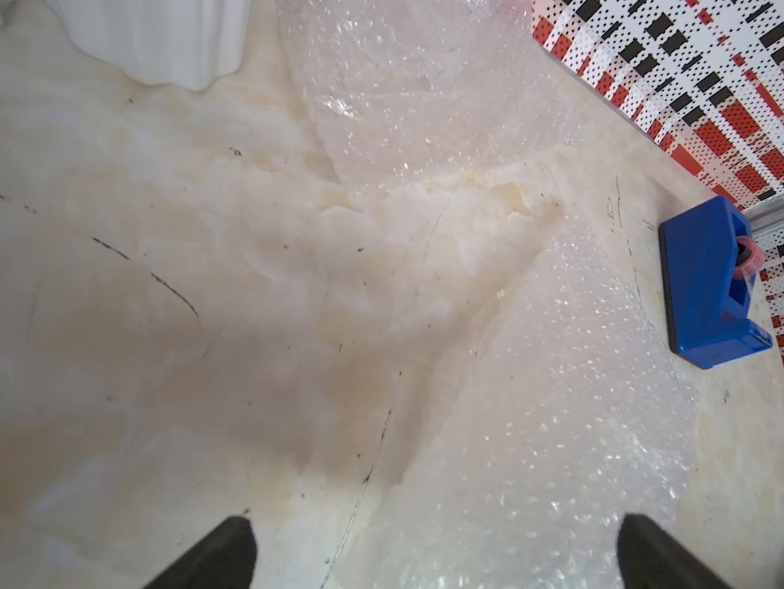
In image space, the end effector points at the bubble wrap sheet @ (396, 116) after moving up.
The bubble wrap sheet @ (396, 116) lies to the gripper's left.
The remaining forward travel before the fingers are even with the bubble wrap sheet @ (396, 116) is 226 millimeters.
The gap from the gripper tips to the blue dispenser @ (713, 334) is around 369 millimeters.
